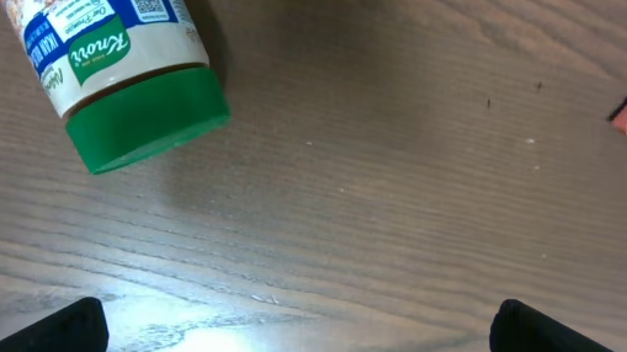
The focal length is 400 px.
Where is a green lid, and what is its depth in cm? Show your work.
Pixel: (160, 112)
Edges: (76, 146), (220, 90)
Apparent size = sqrt((220 - 76)^2 + (146 - 90)^2) = 155 px
Actual size ≈ 6.2 cm
Distance = focal length * actual size / apparent size = 400 * 6.2 / 155 = 16.0 cm
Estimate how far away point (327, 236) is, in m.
0.232
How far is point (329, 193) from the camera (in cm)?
23.1
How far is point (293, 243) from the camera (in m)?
0.229
